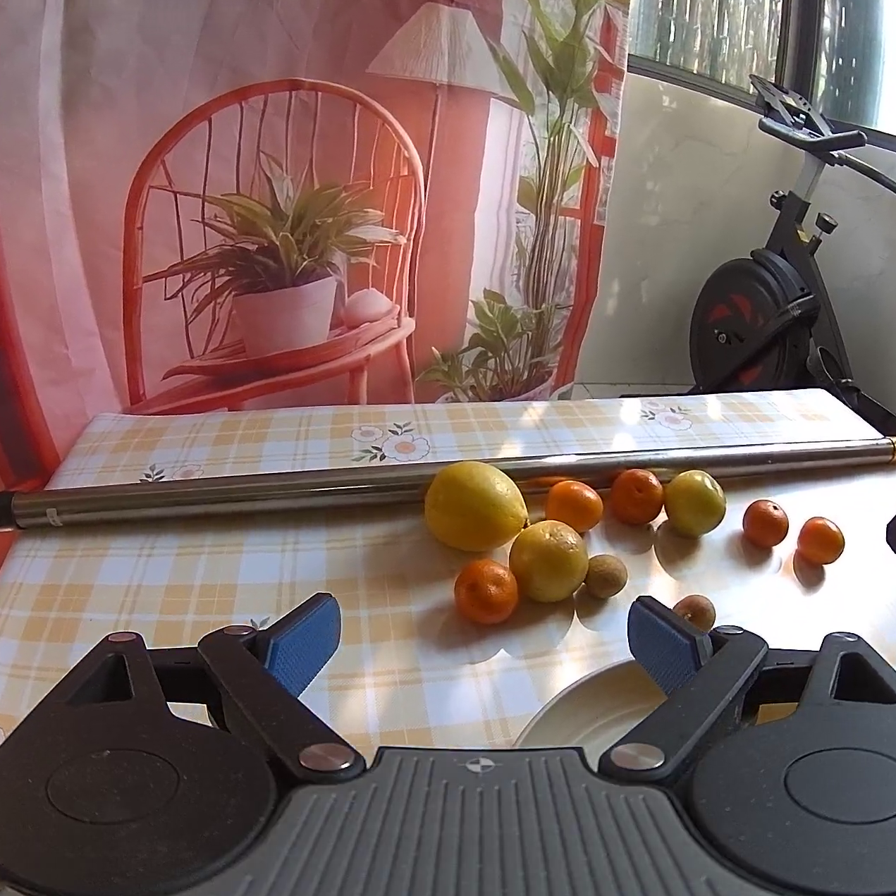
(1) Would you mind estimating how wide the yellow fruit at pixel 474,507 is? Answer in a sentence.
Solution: Edge to edge, the yellow fruit at pixel 474,507 spans 58 mm.
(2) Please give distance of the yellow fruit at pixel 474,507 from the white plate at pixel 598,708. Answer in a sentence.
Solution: A string stretched from the yellow fruit at pixel 474,507 to the white plate at pixel 598,708 would measure 135 mm.
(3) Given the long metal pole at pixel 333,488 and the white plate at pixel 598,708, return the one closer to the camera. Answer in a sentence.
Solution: The nearer to the camera, of the long metal pole at pixel 333,488 and the white plate at pixel 598,708, is the white plate.
